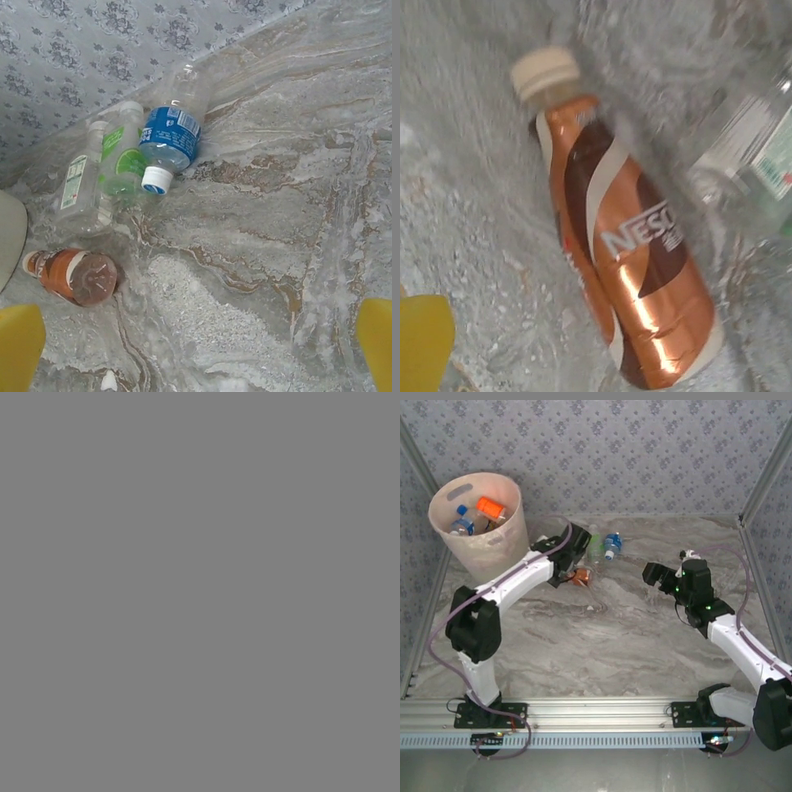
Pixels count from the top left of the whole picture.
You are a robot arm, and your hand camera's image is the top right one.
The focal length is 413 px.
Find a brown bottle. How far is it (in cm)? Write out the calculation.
Position in the image: (629, 268)
Endpoints: (537, 50), (685, 379)
Size in pixels = sqrt((685 - 537)^2 + (379 - 50)^2) = 361 px
Actual size: about 16.3 cm
Distance from the camera = focal length * actual size / size in pixels = 413 * 16.3 / 361 = 18.6 cm
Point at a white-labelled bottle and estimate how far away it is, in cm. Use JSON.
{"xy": [777, 137], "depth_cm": 20.6}
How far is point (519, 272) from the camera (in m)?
0.214
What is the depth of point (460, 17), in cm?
20.5
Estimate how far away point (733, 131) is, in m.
0.211
